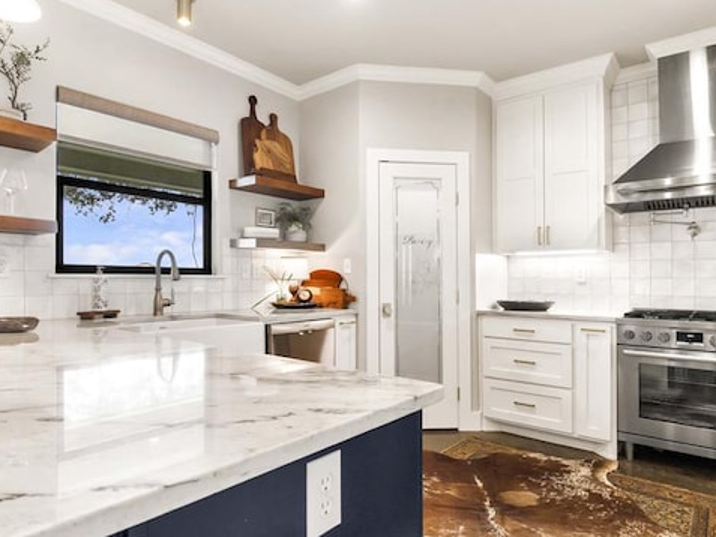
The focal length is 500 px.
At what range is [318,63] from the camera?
373 centimetres

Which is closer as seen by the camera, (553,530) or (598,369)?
(553,530)

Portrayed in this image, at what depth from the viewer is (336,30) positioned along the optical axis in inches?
128

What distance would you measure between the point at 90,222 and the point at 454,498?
8.53 ft

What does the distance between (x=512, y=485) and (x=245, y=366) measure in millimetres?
2173

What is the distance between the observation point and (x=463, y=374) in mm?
3816

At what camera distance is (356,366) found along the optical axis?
3.77m

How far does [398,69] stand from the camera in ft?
12.5

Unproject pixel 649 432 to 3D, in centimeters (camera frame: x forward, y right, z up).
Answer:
(314, 180, -102)

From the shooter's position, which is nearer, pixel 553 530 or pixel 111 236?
pixel 553 530

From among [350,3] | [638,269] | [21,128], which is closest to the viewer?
[21,128]

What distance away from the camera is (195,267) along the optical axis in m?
3.48

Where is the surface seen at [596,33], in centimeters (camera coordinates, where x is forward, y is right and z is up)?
(332, 156, 154)

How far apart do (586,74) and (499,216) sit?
47.0 inches

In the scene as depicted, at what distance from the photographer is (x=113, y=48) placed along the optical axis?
2937mm

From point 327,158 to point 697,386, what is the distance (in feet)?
9.67

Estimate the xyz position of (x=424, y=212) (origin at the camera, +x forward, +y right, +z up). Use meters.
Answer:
(3.85, 0.51, 0.43)

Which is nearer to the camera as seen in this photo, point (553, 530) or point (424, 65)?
point (553, 530)

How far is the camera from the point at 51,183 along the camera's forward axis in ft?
8.71

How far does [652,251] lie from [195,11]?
3505mm

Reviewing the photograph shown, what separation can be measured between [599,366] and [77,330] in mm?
3068

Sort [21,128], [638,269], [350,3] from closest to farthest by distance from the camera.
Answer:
[21,128], [350,3], [638,269]

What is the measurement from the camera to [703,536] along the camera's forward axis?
226 cm
